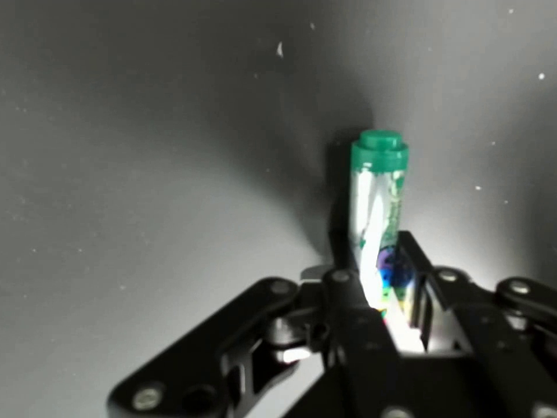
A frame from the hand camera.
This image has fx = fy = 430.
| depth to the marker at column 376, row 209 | 14.4 cm |
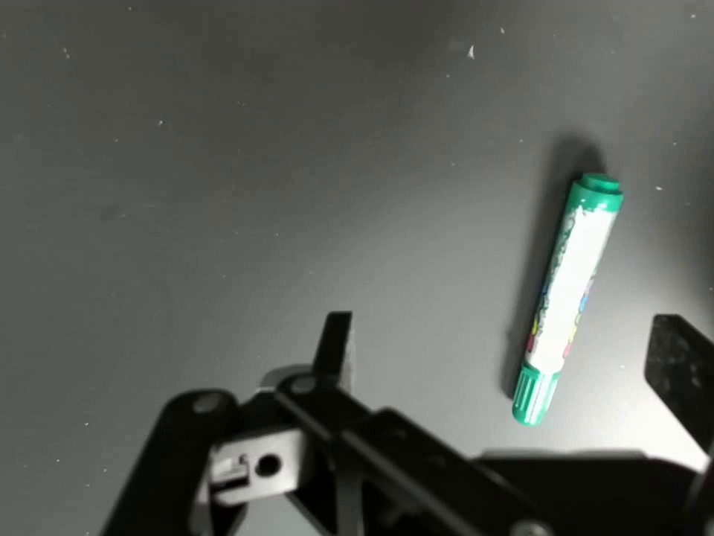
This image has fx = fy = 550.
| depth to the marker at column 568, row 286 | 21.7 cm |
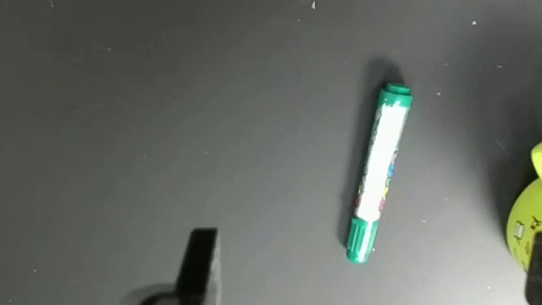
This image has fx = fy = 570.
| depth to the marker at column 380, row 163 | 35.4 cm |
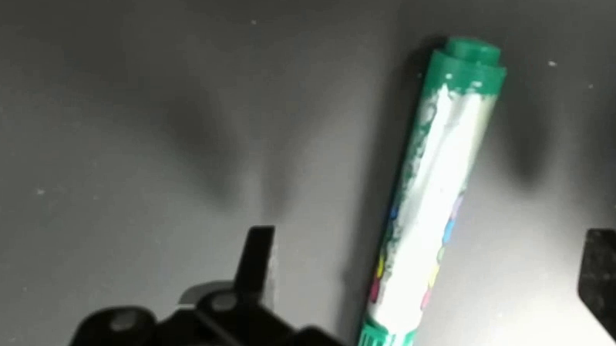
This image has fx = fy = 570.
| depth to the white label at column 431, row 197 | 15.3 cm |
